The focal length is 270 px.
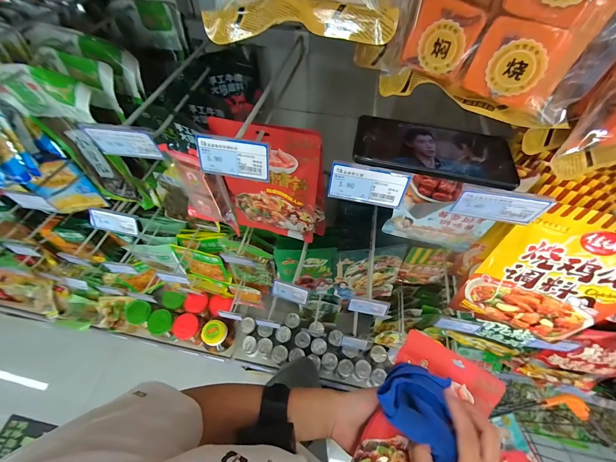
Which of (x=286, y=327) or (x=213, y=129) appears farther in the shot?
(x=286, y=327)

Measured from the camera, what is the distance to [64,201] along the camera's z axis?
0.71 m

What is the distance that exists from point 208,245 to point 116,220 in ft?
1.15

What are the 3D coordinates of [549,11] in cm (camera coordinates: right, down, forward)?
(16.8, -15.3, 19.0)

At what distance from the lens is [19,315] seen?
1474 mm

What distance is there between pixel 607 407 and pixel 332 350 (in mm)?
1120

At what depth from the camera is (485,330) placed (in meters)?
0.72

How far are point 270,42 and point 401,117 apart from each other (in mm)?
332

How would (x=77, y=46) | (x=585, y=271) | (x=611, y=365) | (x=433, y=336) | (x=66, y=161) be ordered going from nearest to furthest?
(x=585, y=271)
(x=77, y=46)
(x=66, y=161)
(x=611, y=365)
(x=433, y=336)

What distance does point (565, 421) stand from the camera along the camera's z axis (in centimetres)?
107.0

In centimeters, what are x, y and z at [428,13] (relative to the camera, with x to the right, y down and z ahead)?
(10.5, -18.9, 23.8)

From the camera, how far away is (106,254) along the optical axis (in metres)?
1.04

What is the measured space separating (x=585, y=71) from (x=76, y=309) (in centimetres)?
182.5

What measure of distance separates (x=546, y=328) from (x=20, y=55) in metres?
0.94

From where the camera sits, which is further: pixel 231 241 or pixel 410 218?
pixel 231 241

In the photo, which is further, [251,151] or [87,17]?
[87,17]

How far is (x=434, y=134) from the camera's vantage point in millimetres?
308

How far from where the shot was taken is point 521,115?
249mm

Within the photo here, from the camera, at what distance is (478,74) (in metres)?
0.24

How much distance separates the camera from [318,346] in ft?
3.69

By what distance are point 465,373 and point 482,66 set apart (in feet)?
1.21

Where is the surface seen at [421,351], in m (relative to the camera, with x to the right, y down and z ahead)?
(0.153, 0.162, 0.368)

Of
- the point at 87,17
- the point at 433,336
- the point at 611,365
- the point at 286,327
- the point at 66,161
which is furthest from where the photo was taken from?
the point at 286,327
